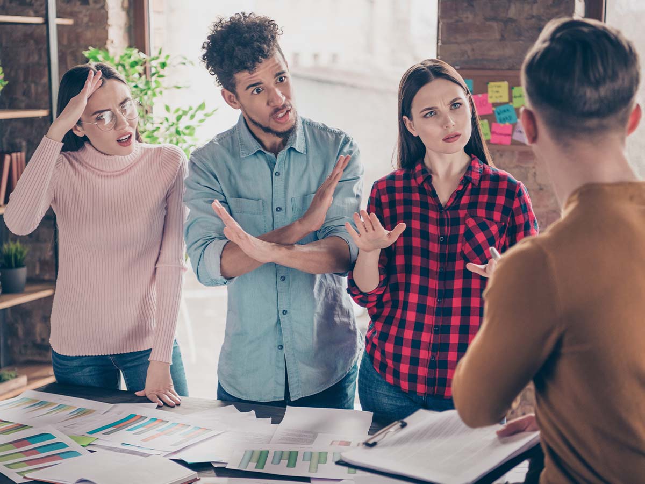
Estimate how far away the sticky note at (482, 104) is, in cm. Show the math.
Opposite edges: (479, 94), (486, 115)
True size ≈ 10.6 cm
Size in the image = √((486 − 479)² + (115 − 94)²) = 22 px
Focal length ≈ 680 px
Depth = focal length × true size / size in the image = 680 × 10.6 / 22 = 327.6 cm
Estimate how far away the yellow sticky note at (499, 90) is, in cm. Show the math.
Opposite edges: (498, 81), (498, 103)
True size ≈ 10.5 cm
Size in the image = 103 − 81 = 22 px
Depth = focal length × true size / size in the image = 680 × 10.5 / 22 = 324.5 cm
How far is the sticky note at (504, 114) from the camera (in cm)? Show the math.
Opposite edges: (494, 114), (516, 114)
True size ≈ 10.6 cm
Size in the image = 516 − 494 = 22 px
Depth = focal length × true size / size in the image = 680 × 10.6 / 22 = 327.6 cm
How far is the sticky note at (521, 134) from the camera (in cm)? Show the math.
Opposite edges: (517, 120), (525, 144)
True size ≈ 11.8 cm
Size in the image = √((525 − 517)² + (144 − 120)²) = 25 px
Depth = focal length × true size / size in the image = 680 × 11.8 / 25 = 321.0 cm
